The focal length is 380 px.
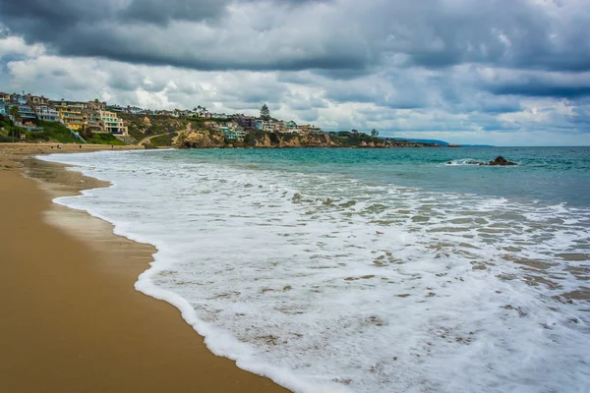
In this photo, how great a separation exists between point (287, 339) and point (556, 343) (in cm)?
258

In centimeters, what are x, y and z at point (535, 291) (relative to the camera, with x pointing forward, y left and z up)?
(493, -313, -123)

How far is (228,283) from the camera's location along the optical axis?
198 inches

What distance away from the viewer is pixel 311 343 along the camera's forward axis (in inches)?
138

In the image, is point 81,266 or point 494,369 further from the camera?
point 81,266

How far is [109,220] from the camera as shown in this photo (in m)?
9.12

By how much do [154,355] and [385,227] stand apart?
6510 millimetres

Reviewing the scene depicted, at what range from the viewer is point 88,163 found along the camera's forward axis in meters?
35.8

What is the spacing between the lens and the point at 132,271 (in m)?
5.52

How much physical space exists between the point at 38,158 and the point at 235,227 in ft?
132

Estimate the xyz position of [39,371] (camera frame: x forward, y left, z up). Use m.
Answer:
(2.93, 1.97, -1.36)

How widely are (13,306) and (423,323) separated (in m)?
4.43

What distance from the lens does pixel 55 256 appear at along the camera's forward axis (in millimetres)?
6078

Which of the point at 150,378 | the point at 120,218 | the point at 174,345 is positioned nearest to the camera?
the point at 150,378

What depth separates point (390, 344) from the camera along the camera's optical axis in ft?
11.6

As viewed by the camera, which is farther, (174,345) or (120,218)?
(120,218)

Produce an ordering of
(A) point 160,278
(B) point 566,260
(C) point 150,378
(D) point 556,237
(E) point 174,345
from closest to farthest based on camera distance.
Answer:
(C) point 150,378, (E) point 174,345, (A) point 160,278, (B) point 566,260, (D) point 556,237

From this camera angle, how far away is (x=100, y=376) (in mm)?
2906

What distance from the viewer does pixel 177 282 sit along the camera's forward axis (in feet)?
16.6

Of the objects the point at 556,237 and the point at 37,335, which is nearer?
the point at 37,335

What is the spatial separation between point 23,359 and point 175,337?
1.20 meters

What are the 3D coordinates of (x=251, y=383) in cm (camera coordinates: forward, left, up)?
(296, 34, -147)

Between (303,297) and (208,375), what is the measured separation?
69.9 inches
